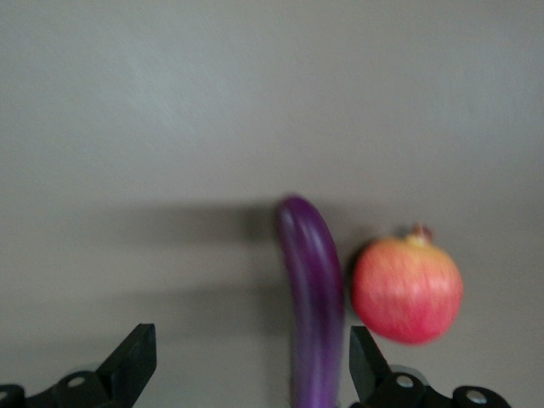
I need to line up with the long purple eggplant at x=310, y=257. How far sideways? (Unit: cm)
3.6cm to the right
Along the tool's pointing axis, how far past the tip is the long purple eggplant? (Unit: cm)
around 7.5cm
What up/down adjustment of the end effector, in its own frame, centers it on the long purple eggplant? (Unit: cm)
2.0cm up
